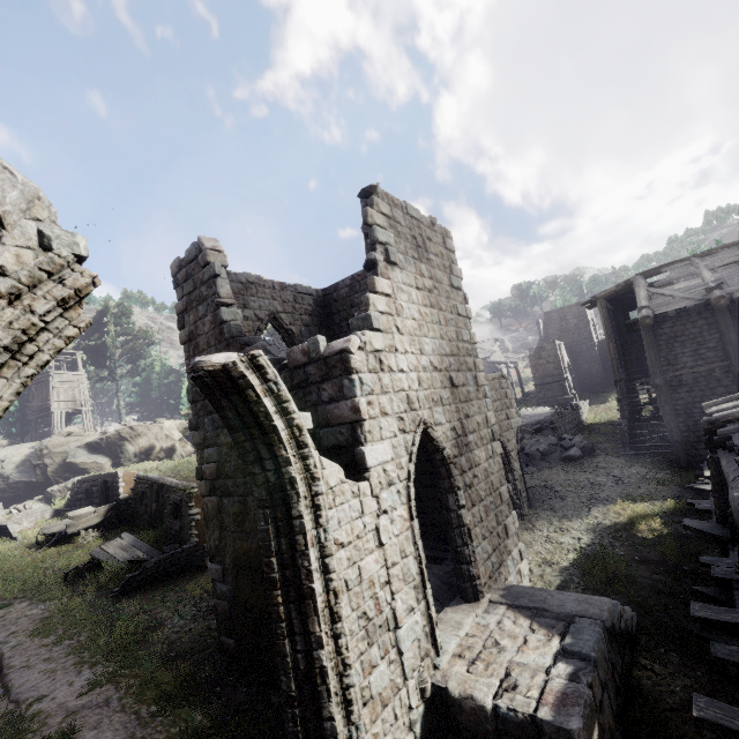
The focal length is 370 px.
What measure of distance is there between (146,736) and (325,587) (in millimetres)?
5691

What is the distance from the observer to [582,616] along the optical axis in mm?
7035

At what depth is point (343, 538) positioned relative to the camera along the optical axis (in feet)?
18.2

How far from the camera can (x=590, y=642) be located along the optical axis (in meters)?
6.21

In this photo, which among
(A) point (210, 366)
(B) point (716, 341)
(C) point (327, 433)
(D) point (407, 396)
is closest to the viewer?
(A) point (210, 366)

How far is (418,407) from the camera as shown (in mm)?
7930

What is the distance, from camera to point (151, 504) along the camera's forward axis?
63.9 ft

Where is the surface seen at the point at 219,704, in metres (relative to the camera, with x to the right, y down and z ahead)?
(-3.12, 7.00, 7.71)

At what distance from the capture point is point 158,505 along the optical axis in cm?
1938

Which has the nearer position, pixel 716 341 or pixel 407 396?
pixel 407 396

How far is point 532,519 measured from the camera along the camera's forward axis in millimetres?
14062

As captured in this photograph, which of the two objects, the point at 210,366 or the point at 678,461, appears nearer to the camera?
the point at 210,366

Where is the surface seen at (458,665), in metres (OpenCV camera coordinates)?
(1.54, 5.09, 6.35)

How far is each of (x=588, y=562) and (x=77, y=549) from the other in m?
20.1

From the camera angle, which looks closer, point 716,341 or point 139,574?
point 139,574

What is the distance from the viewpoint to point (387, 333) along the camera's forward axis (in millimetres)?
7641

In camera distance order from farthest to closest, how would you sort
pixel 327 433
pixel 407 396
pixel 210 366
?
pixel 407 396
pixel 327 433
pixel 210 366

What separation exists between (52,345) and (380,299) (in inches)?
211

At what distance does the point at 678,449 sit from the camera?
16.4m

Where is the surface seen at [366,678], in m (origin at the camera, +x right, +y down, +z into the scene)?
(-0.04, 4.43, 5.30)

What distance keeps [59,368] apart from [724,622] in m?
59.6

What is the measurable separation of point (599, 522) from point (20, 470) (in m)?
39.0

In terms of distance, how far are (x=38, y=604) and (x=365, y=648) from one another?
535 inches
